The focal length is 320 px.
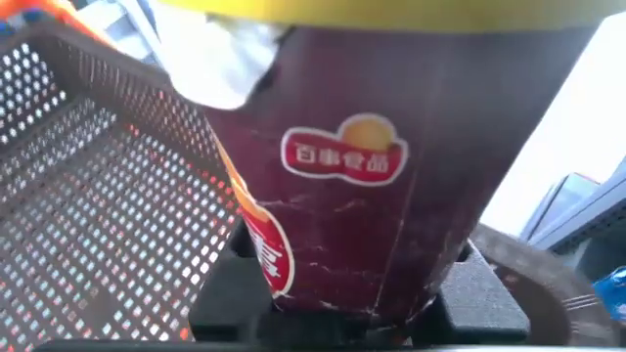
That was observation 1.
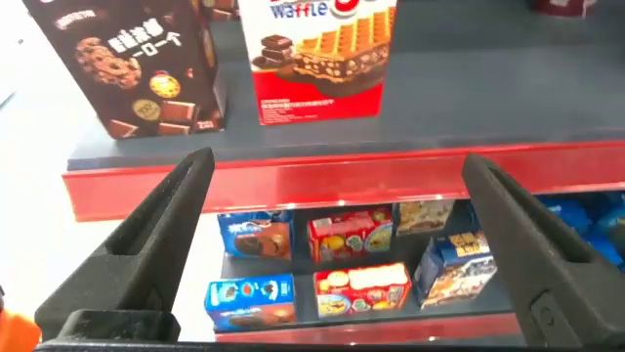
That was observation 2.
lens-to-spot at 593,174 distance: 24.7 cm
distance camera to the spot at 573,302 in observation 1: 15.6 cm
